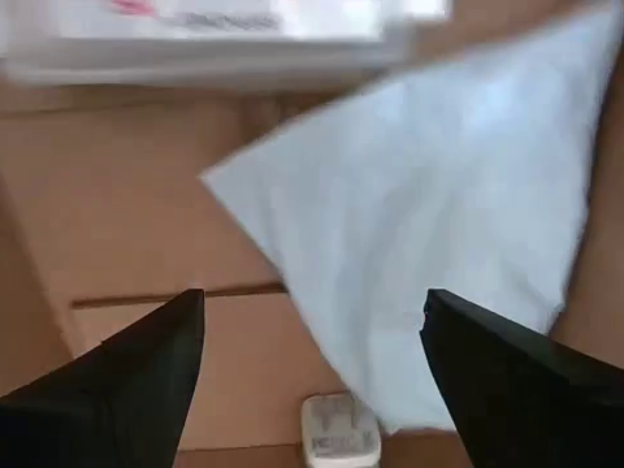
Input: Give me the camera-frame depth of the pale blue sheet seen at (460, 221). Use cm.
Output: 17.4 cm or so.
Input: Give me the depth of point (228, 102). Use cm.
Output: 14.2 cm or so.
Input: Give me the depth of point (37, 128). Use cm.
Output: 13.8 cm or so.
